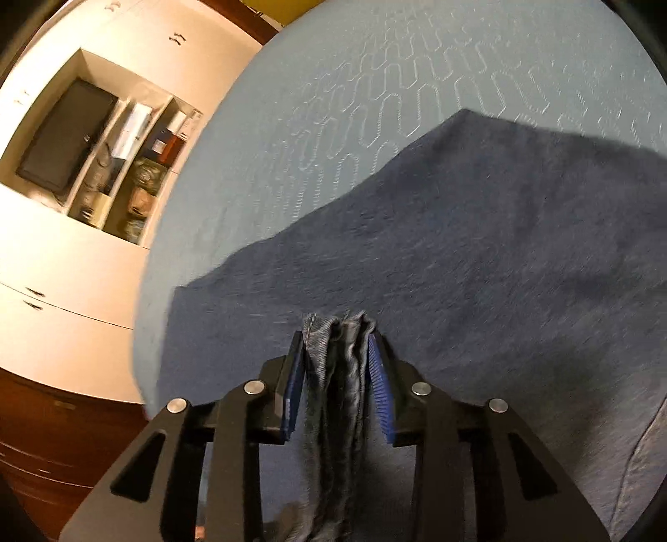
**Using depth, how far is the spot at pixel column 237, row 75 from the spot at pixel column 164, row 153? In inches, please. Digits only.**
37.1

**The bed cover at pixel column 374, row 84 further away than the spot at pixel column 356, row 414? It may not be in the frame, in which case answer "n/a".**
yes

